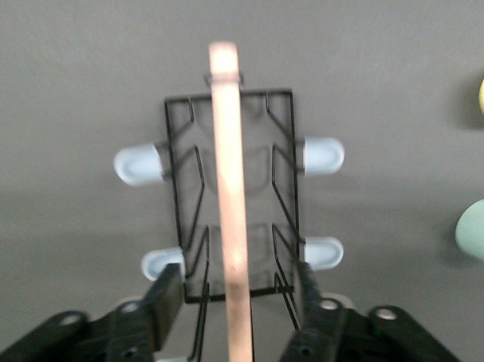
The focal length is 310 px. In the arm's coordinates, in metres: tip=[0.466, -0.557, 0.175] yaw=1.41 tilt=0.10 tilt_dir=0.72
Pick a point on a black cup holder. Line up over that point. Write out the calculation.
Black cup holder: at (231, 97)
Spot straight below the gripper: (237, 271)
Error right in the picture ~ 0.000 m
Error up in the picture ~ 0.103 m
Picture right, in the arm's axes = (cos(yaw), sin(yaw)) = (cos(1.41), sin(1.41)) = (0.160, 0.987)
Picture up, in the arm's axes = (-sin(yaw), cos(yaw)) = (-0.987, 0.160)
Move = error right * picture right + error up * picture up = 0.000 * (0.160, 0.987) + 0.103 * (-0.987, 0.160) = (-0.102, 0.016) m
New position = tip + move = (0.466, -0.557) + (-0.102, 0.016) = (0.364, -0.541) m
Length of the move = sqrt((-0.102)**2 + 0.016**2) = 0.103 m
Lined up before moving (within 0.02 m)? 0.103 >= 0.02, so no
